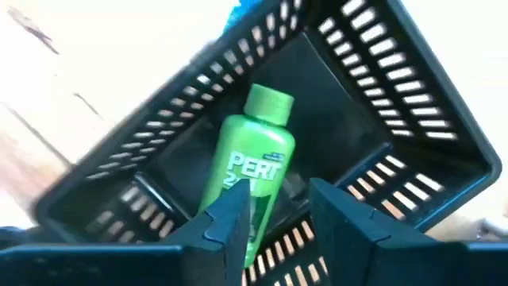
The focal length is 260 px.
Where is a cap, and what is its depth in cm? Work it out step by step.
Pixel: (268, 103)
Endpoints: (248, 97), (290, 112)
Size in pixels = √((290 - 248)² + (112 - 97)²) = 45 px
True size ≈ 2.1 cm
Distance from the camera = focal length × true size / size in pixels = 260 × 2.1 / 45 = 12.1 cm
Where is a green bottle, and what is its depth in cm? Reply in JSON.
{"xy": [256, 142], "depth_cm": 11.9}
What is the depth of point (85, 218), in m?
0.11
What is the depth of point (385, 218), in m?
0.07
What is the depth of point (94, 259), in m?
0.03
